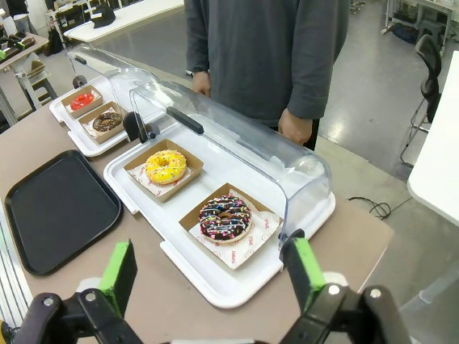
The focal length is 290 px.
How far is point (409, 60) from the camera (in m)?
2.58
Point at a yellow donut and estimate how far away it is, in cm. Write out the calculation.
Position in the image: (165, 165)
Opposite edges: (145, 167), (185, 167)
Apparent size = 185 - 145 = 40 px
True size ≈ 9.1 cm
Distance from the camera = focal length × true size / apparent size = 290 × 9.1 / 40 = 66.0 cm
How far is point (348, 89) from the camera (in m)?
2.32
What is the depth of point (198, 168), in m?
0.61
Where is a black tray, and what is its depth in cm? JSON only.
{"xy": [61, 208], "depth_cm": 63.5}
